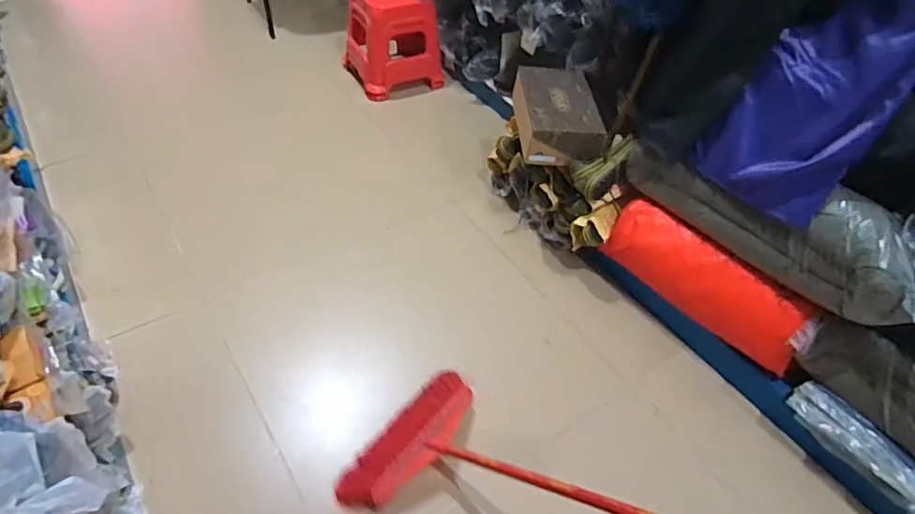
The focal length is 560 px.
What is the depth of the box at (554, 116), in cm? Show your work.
Endpoints: (559, 69), (559, 166)
Physical size ≈ 26.5 cm
Size in pixels = 166 - 69 = 97 px
Distance from the camera = focal length · physical size / size in pixels = 560 · 26.5 / 97 = 153.0 cm
